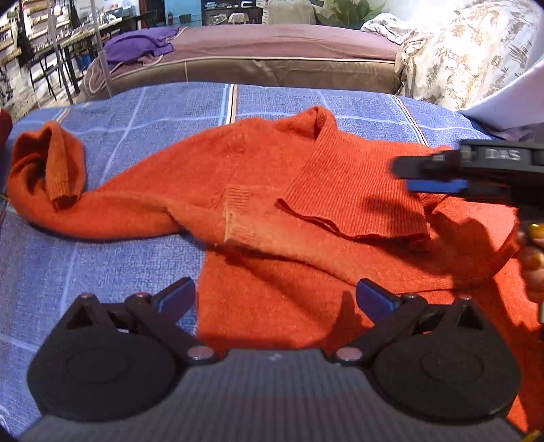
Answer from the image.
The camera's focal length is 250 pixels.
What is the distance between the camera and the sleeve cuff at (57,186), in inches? 7.5 in from the camera.
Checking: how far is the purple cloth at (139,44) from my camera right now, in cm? It's roughly 58.7 cm from the lens.
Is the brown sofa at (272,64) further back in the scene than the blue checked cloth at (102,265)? Yes.
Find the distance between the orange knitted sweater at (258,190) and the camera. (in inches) The depth is 8.9 in.
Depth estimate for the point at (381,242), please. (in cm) 20.6 cm.
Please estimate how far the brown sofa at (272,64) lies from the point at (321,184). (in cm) Somewhere around 62.3 cm.
